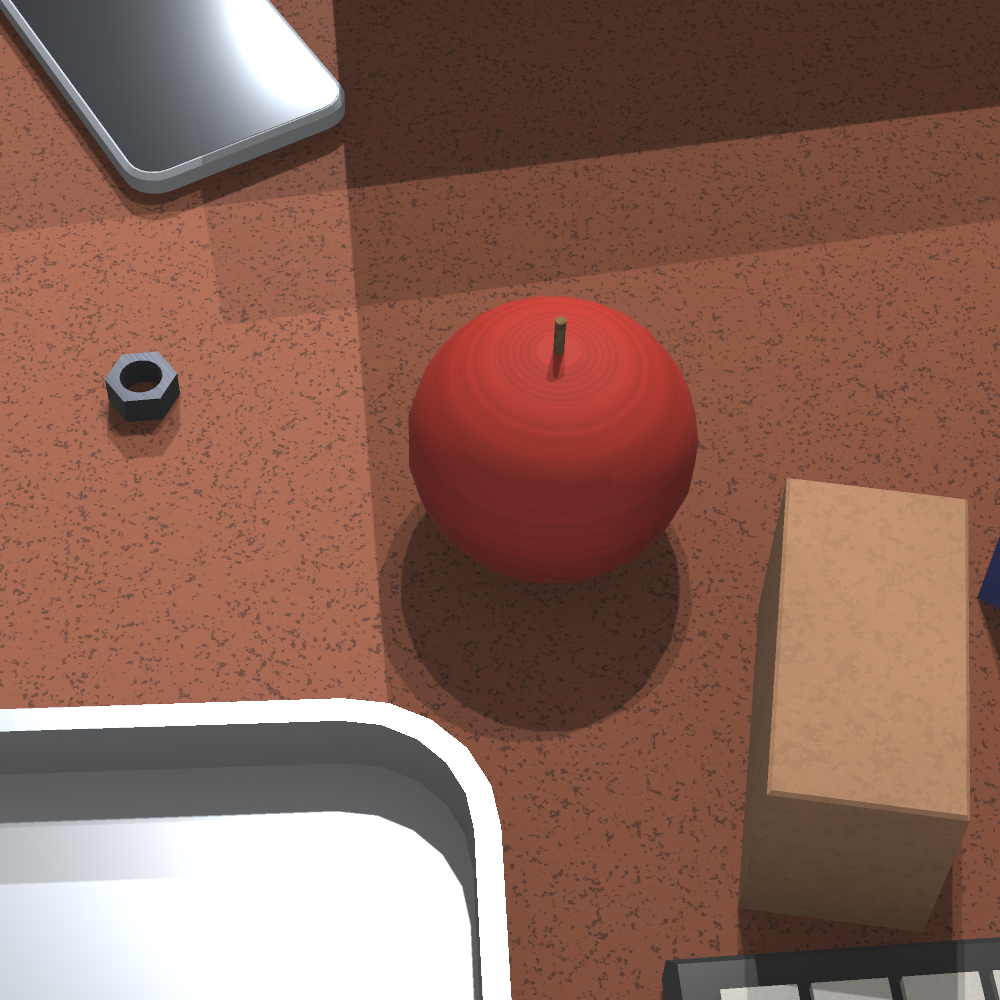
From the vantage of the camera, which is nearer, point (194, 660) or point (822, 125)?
point (194, 660)

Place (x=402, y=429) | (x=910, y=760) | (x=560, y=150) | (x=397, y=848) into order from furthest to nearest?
1. (x=560, y=150)
2. (x=402, y=429)
3. (x=397, y=848)
4. (x=910, y=760)

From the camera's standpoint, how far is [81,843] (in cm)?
45.4

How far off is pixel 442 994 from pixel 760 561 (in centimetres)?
13.9

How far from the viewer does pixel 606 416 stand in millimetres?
459

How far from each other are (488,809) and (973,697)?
0.409ft

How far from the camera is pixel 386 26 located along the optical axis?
629 millimetres

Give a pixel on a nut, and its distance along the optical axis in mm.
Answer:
(138, 373), 537 mm

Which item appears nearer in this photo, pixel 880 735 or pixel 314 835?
pixel 880 735

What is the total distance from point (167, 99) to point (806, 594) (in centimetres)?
26.1

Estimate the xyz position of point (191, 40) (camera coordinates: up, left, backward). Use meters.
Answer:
(0.136, 0.091, -0.610)

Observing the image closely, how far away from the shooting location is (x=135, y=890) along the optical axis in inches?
17.62

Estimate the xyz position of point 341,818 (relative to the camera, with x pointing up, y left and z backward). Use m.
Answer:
(-0.071, 0.035, -0.459)

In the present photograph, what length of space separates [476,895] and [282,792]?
0.180ft

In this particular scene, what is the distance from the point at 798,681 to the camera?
42.7cm

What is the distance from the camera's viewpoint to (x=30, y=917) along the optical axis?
443 mm

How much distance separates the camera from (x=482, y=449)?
461mm

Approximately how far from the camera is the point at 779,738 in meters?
0.419
